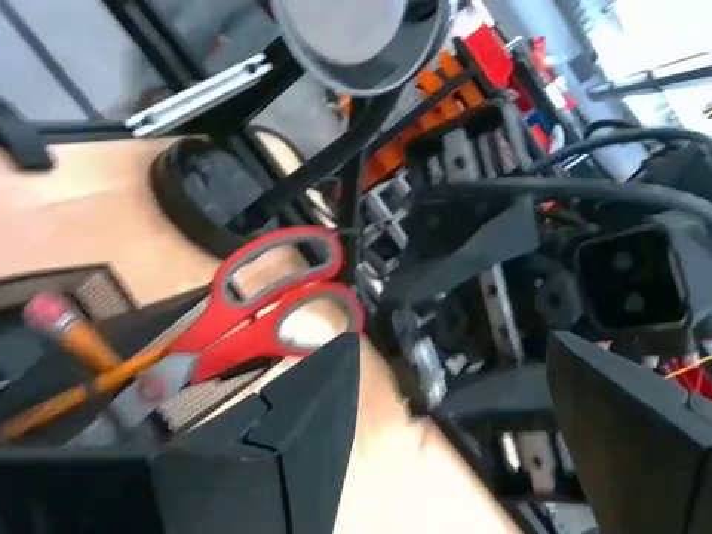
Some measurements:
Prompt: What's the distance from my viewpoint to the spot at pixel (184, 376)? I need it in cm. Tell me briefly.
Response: 23.0 centimeters or so.

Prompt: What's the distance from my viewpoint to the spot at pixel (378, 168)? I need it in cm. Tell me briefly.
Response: 237.0 centimeters or so.

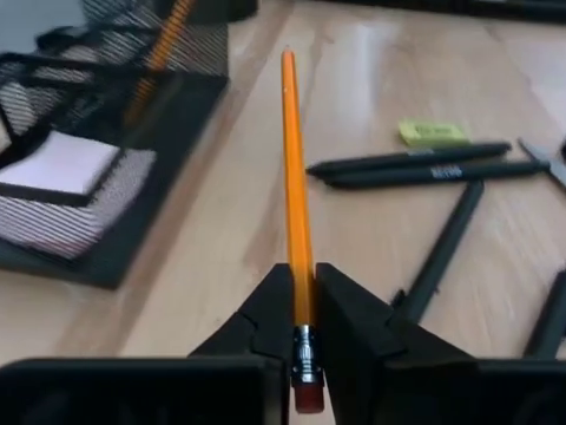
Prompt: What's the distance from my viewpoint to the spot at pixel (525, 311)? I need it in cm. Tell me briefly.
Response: 16.9 centimeters or so.

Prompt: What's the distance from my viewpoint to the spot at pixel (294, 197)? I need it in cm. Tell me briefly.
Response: 13.1 centimeters or so.

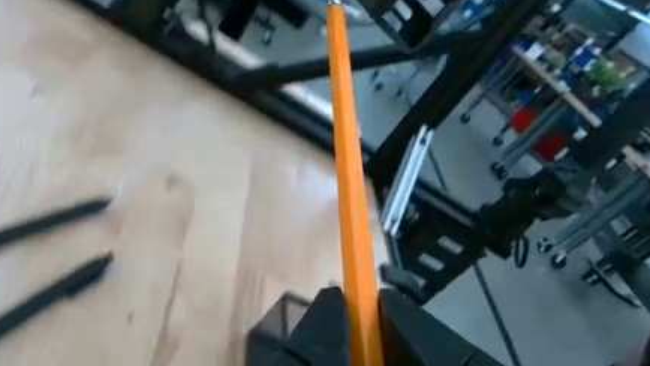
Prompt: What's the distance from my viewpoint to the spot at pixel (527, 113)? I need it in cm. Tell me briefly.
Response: 511.7 centimeters or so.

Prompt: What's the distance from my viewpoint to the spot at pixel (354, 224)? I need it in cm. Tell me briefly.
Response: 11.3 centimeters or so.

